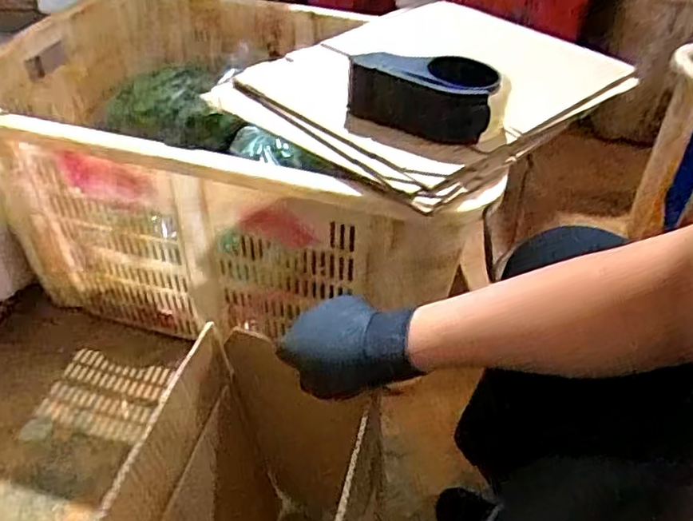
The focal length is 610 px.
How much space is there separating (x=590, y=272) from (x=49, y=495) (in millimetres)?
674

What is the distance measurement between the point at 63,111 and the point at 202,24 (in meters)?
0.278

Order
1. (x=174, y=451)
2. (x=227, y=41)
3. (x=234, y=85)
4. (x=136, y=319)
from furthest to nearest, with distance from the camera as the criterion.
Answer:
(x=227, y=41)
(x=136, y=319)
(x=234, y=85)
(x=174, y=451)

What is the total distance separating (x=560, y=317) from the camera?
395 mm

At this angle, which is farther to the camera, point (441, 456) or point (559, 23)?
point (559, 23)

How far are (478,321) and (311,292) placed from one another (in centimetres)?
36.7

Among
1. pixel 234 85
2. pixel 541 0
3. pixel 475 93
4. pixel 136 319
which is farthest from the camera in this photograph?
pixel 541 0

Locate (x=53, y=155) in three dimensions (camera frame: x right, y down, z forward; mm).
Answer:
(-341, -122, 711)

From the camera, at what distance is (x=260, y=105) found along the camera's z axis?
28.10 inches

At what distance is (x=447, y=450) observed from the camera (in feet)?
2.552

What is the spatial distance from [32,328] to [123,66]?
0.457m

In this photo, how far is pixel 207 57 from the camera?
3.554ft

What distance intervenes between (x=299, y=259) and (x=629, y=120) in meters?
0.950

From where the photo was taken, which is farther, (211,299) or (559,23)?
(559,23)

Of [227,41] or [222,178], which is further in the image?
[227,41]

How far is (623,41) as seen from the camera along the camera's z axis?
1.133 metres

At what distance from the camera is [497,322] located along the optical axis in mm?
406

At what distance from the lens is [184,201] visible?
70.9 centimetres

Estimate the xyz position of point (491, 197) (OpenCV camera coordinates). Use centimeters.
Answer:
(14.3, -6.2, 60.4)

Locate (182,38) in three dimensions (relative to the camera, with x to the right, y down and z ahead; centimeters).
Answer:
(-28.1, -38.0, 104.9)

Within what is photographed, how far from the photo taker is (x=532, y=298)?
405mm

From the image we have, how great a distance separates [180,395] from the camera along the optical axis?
1.573 feet

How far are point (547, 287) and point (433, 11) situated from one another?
66.3cm
